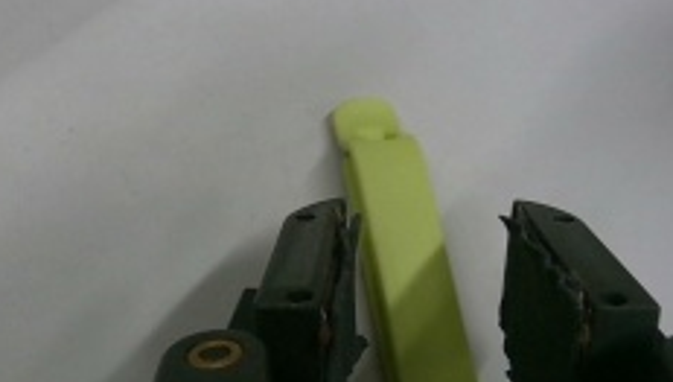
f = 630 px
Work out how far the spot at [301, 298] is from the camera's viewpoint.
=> roughly 73 millimeters
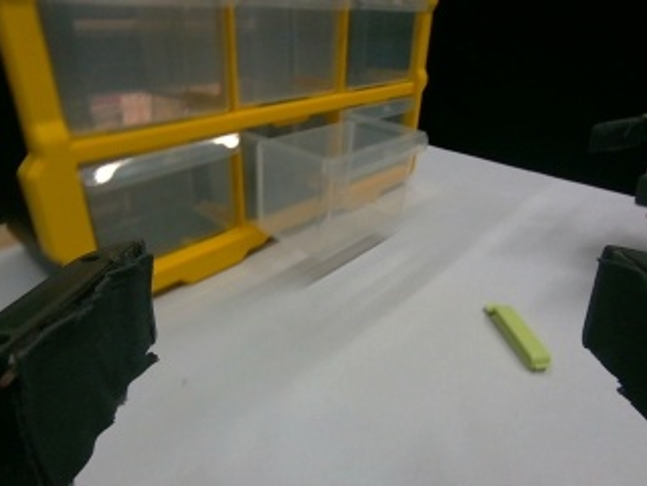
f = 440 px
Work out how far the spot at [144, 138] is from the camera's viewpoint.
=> roughly 276 millimeters
